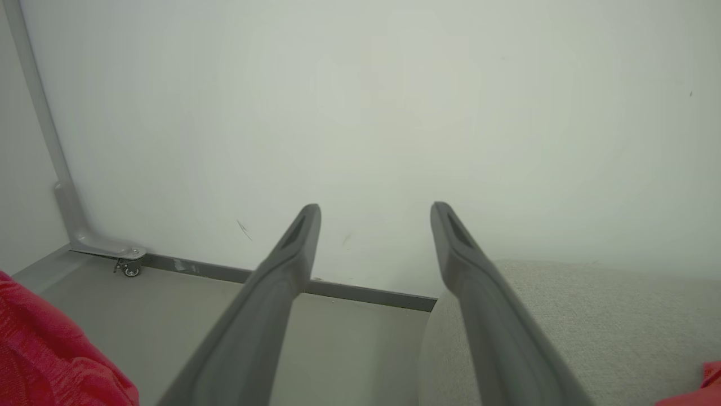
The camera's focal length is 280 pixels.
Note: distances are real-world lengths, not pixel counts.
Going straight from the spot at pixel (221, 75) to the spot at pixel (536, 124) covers 0.65 metres.
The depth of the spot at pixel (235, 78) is 0.58 metres.
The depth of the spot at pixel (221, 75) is 0.58 metres.
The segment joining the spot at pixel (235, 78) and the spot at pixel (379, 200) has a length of 0.41 metres.
